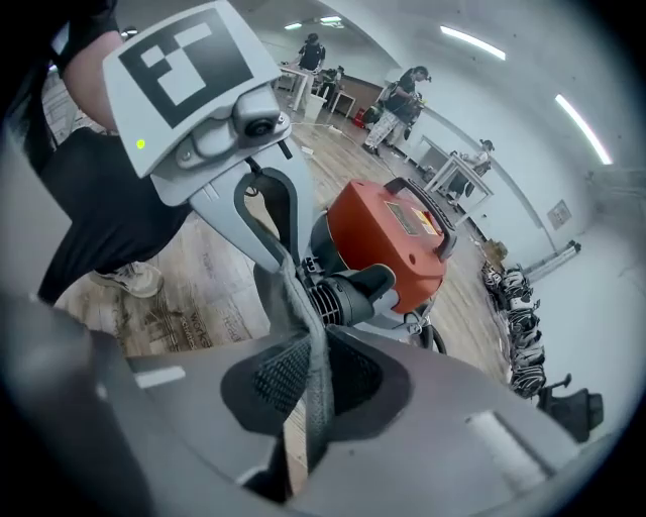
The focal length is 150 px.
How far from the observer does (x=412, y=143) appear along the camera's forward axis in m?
3.384

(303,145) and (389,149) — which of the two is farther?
(389,149)

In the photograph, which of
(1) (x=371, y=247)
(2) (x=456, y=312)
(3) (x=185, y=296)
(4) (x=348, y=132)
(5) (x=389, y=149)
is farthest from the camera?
(5) (x=389, y=149)

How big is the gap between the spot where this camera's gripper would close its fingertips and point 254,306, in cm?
40.9

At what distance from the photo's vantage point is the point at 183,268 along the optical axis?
0.404 metres

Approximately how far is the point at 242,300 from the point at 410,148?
16.884ft

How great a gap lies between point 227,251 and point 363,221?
20.02 inches

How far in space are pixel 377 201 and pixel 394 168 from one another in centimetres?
261.8

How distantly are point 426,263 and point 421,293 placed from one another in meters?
0.040

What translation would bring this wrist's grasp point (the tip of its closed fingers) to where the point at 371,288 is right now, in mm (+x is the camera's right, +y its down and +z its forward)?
(57, -17, 42)

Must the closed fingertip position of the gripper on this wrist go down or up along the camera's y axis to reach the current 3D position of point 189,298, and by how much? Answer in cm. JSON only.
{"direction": "down", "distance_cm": 8.7}

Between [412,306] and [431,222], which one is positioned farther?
[431,222]

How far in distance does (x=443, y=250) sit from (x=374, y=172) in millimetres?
1801

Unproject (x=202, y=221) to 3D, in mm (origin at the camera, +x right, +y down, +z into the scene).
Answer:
(-486, -127, 513)

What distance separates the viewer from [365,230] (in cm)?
18.0

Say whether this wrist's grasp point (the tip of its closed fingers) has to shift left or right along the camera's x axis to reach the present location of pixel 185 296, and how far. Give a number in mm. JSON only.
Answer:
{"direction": "left", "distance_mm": 420}

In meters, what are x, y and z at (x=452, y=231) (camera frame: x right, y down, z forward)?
(0.173, -0.029, 0.167)

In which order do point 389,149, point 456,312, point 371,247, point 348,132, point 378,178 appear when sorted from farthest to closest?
1. point 389,149
2. point 348,132
3. point 378,178
4. point 456,312
5. point 371,247

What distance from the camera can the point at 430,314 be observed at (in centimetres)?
73.3

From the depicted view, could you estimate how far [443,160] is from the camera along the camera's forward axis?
2881 mm

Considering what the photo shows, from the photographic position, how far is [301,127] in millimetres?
1698

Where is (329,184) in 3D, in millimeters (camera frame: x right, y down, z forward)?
(47, -503, 1054)

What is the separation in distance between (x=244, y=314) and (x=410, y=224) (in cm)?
48.2

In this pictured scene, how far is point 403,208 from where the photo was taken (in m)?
0.228

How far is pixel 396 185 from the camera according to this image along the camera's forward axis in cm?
23.5

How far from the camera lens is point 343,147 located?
1753mm

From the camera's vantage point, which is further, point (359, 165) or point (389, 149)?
point (389, 149)
